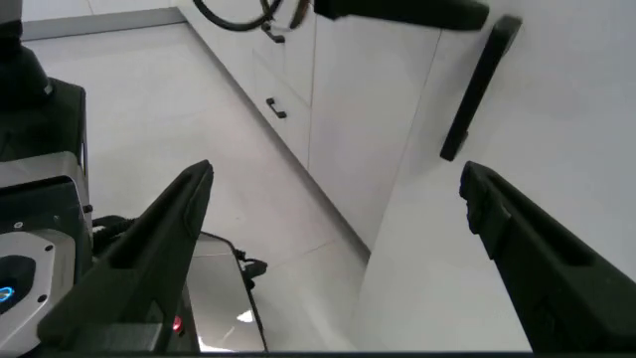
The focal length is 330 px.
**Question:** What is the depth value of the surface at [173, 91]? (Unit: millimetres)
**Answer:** 1373

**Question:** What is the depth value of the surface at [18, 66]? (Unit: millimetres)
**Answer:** 440

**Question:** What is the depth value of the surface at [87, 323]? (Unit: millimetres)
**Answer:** 61

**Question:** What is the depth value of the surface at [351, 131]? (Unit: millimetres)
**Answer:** 648

